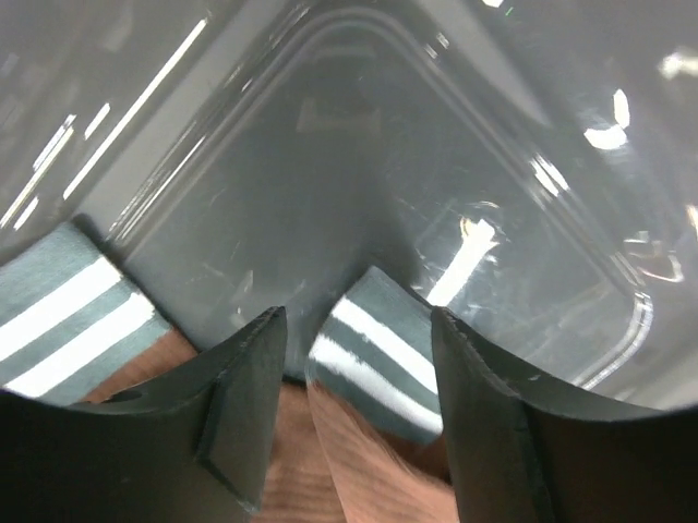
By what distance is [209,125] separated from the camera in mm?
139

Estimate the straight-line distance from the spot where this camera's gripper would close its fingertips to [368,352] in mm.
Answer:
27

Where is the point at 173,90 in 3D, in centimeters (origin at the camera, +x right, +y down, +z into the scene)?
(-5.7, -5.4, 13.3)

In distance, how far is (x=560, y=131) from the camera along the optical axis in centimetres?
14.4

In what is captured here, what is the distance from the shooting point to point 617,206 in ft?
0.51

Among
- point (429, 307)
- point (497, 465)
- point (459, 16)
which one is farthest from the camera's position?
point (429, 307)

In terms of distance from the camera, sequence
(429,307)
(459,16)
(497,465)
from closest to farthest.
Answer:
(497,465) < (459,16) < (429,307)

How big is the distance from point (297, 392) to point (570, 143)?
0.463ft

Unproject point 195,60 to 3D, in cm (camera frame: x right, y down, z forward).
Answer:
(-4.9, -6.2, 13.0)

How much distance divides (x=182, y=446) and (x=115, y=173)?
0.11m

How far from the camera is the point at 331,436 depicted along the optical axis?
17.0 cm

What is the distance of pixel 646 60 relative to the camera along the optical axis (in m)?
0.14

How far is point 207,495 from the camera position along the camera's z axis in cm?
7.7

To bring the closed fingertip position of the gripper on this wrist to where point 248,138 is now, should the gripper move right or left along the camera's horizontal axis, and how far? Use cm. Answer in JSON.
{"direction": "left", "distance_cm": 3.6}

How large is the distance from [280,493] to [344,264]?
0.355 feet

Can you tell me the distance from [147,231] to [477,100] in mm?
122

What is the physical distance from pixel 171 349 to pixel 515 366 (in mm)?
131

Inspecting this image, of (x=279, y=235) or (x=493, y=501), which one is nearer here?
(x=493, y=501)

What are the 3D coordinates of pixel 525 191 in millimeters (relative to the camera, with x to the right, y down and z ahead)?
(62, -26, 154)

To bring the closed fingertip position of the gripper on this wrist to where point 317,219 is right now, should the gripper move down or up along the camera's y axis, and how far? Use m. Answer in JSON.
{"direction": "up", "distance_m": 0.034}

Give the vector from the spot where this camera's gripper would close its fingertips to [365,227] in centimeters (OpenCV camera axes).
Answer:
(0.3, -3.2, 0.6)

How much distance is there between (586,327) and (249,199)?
5.74 inches

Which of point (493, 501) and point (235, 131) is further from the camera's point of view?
point (235, 131)

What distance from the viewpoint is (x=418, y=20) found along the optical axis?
0.428ft

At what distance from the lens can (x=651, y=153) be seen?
0.475 ft

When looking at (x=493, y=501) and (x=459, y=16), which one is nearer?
(x=493, y=501)

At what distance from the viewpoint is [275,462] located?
0.598 ft
